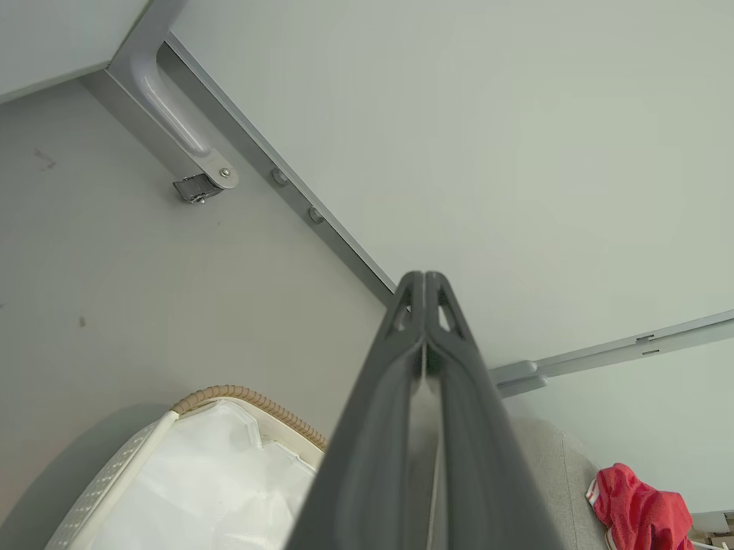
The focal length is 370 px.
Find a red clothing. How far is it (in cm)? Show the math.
Location: (639, 513)
Endpoints: (592, 506), (686, 506)
Size in the image = 686 - 592 = 94 px
Physical size: about 12.7 cm
Depth = focal length * physical size / size in the image = 370 * 12.7 / 94 = 50.0 cm
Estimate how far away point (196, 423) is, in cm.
36.3
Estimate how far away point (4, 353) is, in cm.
34.2
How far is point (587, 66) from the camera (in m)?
0.49
